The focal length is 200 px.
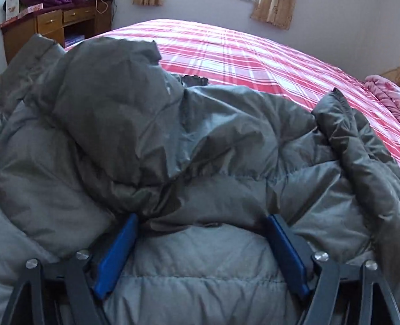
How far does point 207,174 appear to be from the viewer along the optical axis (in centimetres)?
11.5

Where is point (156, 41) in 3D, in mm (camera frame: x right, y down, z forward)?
(-124, -344, 468)

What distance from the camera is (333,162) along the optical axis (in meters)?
0.126

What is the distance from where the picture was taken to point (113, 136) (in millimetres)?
95

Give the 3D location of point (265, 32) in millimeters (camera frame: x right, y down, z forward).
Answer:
(653, -1301, 1558)

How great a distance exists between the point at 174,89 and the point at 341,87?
2.307 feet

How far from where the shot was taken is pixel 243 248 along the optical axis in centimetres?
9.2

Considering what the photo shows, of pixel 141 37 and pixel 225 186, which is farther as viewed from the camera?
pixel 141 37

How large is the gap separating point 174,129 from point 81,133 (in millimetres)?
54

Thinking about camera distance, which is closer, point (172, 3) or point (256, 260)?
point (256, 260)

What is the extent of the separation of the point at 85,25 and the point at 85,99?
6.930 feet

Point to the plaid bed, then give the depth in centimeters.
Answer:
(270,55), 56.3 centimeters

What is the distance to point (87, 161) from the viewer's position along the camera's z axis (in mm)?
100

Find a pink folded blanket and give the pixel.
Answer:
[398,106]

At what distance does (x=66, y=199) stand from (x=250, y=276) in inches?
4.02

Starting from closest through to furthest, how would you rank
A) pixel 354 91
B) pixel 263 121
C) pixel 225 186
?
pixel 225 186 < pixel 263 121 < pixel 354 91

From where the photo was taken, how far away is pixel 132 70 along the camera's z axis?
9.5 cm

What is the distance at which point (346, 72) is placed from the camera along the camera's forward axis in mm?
1552

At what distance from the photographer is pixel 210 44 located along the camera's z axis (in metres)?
0.523

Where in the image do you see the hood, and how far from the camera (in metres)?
(117, 100), 0.094 metres
